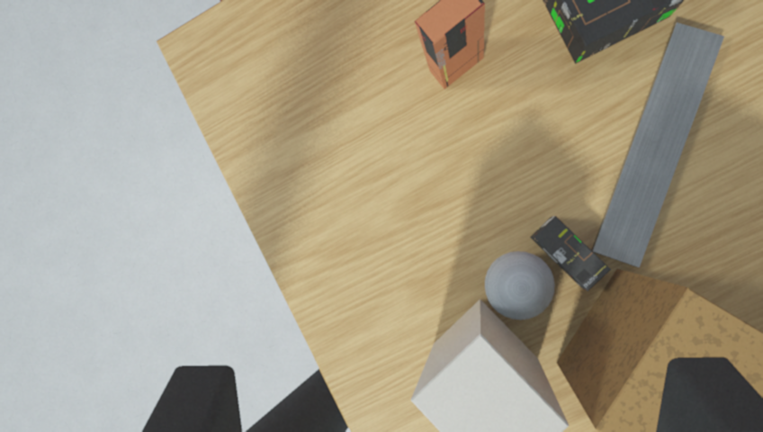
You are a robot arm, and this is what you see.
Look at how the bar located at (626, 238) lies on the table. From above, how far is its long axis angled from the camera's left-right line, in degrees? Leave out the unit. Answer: 70
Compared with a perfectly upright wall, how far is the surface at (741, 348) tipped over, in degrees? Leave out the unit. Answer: 90
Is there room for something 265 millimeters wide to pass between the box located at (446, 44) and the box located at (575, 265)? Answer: No.
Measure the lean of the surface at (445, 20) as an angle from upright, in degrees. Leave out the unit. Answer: 90
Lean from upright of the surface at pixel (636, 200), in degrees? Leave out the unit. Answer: 90
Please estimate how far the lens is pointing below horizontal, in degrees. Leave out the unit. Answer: 81
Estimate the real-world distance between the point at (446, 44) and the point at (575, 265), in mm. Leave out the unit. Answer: 172
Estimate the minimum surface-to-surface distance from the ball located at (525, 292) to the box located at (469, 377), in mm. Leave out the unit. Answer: 5
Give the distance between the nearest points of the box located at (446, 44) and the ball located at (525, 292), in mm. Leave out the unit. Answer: 131
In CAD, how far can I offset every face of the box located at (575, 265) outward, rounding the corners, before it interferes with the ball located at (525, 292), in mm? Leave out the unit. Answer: 6
